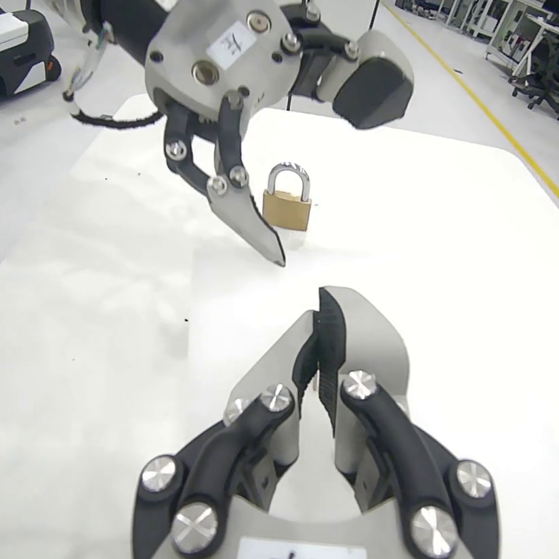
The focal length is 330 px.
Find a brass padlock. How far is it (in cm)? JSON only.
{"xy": [287, 202], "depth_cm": 29.8}
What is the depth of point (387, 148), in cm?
44.9
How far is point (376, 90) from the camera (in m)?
0.192
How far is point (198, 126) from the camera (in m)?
0.169
